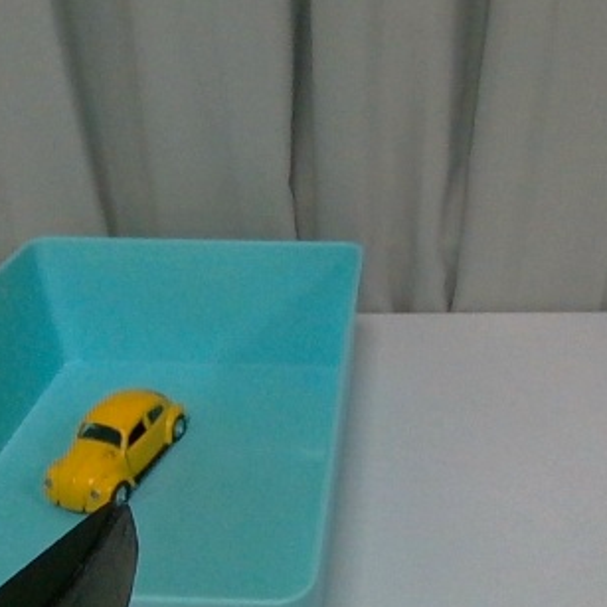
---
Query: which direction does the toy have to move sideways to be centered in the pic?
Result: right
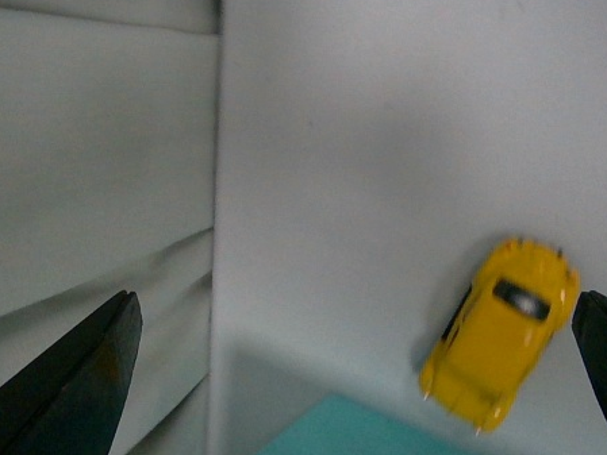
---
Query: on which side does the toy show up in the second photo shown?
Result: right
